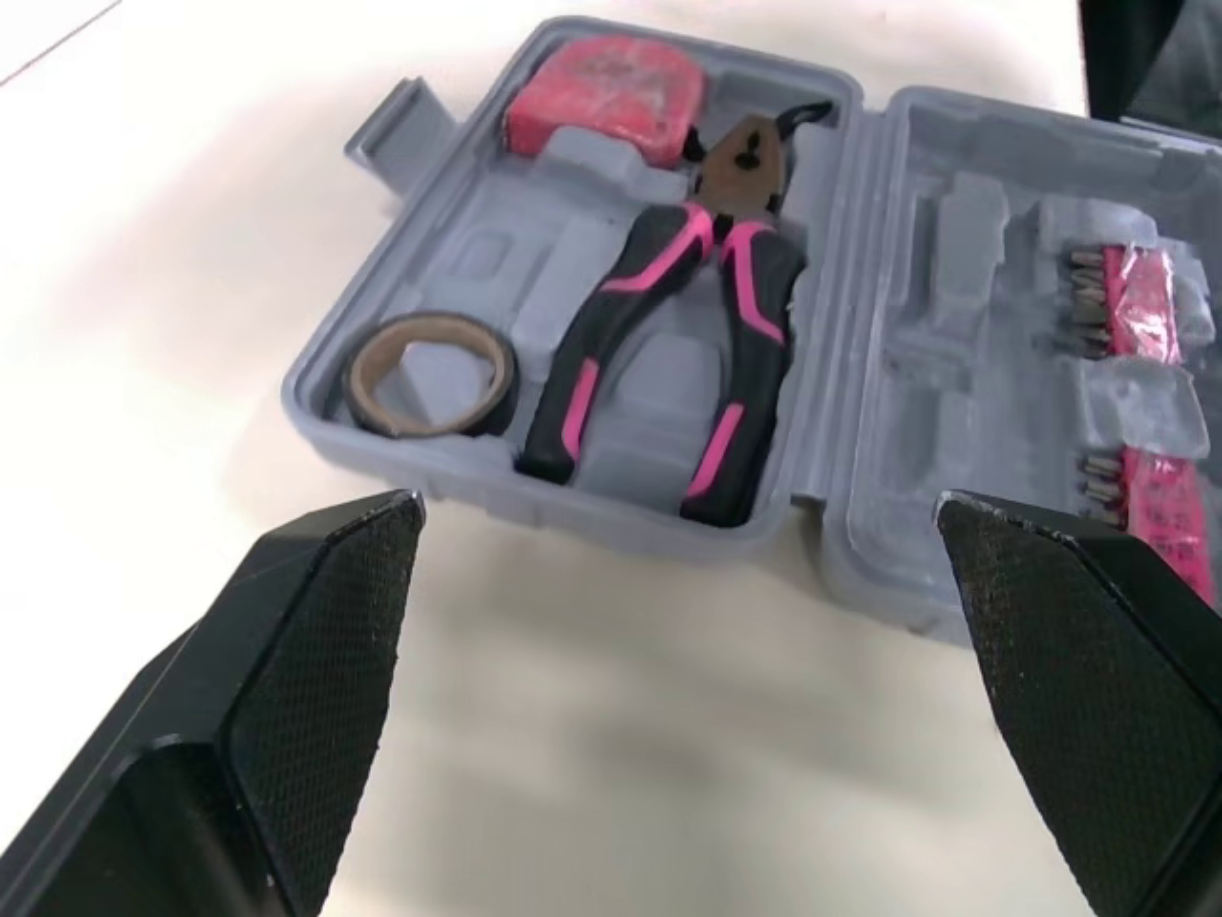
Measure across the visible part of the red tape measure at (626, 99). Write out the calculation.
True span ≈ 6.0 cm
Opposite edges: (519, 89), (702, 107)
Apparent span = √((702 - 519)² + (107 - 89)²) = 184 px
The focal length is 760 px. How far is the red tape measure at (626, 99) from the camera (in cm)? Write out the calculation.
Distance = focal length · true span / apparent span = 760 · 6.0 / 184 = 24.8 cm
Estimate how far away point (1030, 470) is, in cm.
19.1
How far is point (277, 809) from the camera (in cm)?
6.2
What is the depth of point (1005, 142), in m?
0.253
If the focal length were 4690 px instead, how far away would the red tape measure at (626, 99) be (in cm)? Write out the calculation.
Distance = focal length · true span / apparent span = 4690 · 6.0 / 184 = 152.9 cm
